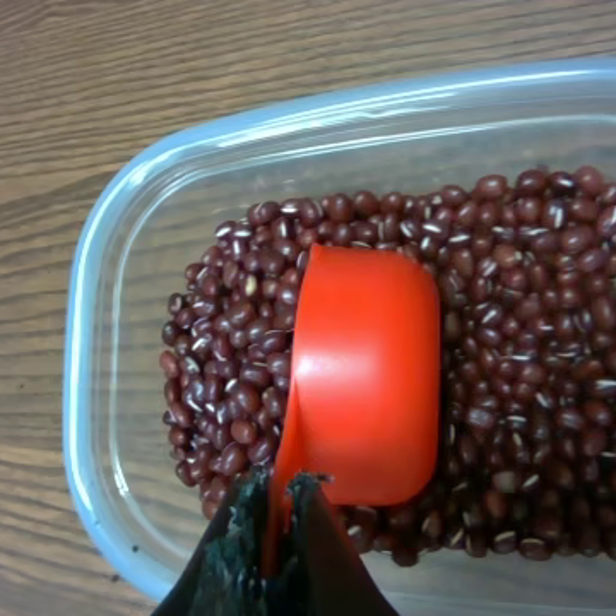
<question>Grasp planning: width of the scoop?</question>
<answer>1.3in.</answer>
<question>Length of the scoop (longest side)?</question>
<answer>2.3in.</answer>
